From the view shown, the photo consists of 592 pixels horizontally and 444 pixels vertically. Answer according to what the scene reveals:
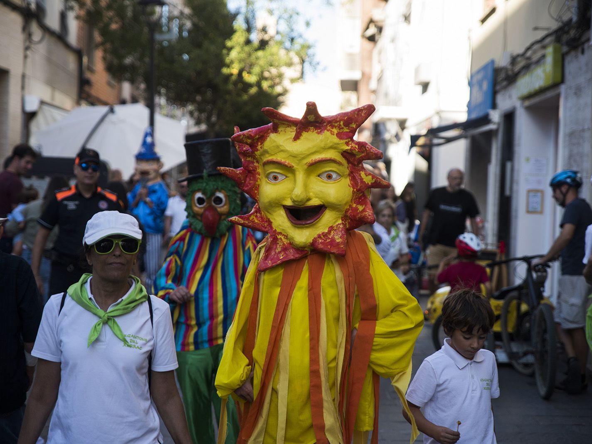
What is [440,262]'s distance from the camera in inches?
393

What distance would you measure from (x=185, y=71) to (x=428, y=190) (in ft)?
25.7

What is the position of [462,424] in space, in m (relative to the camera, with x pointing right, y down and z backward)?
(0.77, 0.94, -3.33)

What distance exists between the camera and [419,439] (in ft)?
17.5

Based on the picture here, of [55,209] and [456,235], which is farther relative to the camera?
[456,235]

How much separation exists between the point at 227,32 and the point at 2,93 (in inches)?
310

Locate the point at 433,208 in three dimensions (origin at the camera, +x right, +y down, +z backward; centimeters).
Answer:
(195, -19, -1016)

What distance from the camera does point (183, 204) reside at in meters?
8.48

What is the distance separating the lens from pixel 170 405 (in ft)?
9.89

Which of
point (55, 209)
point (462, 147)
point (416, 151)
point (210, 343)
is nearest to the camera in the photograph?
point (210, 343)

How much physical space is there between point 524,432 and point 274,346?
303 cm

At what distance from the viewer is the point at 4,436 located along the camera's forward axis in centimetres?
362

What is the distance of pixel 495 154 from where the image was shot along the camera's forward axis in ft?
41.4

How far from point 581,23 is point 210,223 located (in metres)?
5.71

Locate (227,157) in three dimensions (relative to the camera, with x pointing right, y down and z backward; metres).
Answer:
(-0.46, -0.43, -4.80)

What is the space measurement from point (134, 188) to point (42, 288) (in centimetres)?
203

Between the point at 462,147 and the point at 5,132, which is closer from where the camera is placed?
the point at 5,132

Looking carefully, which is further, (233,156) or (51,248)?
(51,248)

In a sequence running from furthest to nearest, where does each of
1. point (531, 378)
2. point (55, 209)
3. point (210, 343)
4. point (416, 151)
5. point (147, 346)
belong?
point (416, 151) → point (531, 378) → point (55, 209) → point (210, 343) → point (147, 346)

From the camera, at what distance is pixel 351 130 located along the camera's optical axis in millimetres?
3413

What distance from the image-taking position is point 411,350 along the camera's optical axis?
11.1 feet

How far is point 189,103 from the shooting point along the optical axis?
72.8 ft

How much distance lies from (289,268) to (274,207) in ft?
0.97
